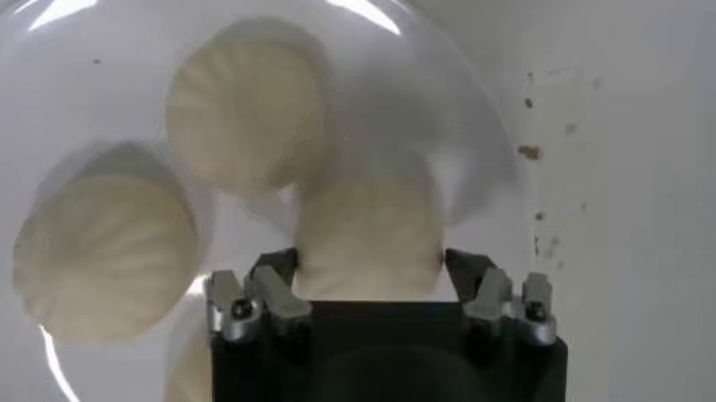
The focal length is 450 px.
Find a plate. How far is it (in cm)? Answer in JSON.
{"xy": [50, 94], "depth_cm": 22.7}
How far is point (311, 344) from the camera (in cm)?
14.4
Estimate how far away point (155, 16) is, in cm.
23.3
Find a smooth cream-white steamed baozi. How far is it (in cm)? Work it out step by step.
Location: (105, 251)
Endpoints: (104, 175), (104, 341)
Size in the image = 341 - 175 = 166 px
True size ≈ 8.0 cm
Depth = focal length · true size / size in the image = 450 · 8.0 / 166 = 21.7 cm
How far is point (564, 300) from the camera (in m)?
0.269
